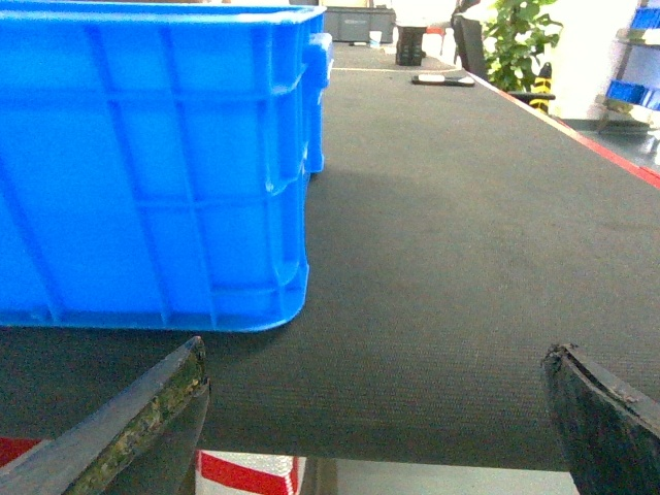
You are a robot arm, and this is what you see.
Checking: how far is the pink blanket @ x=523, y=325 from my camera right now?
The camera can't see the pink blanket from here.

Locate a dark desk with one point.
x=464, y=259

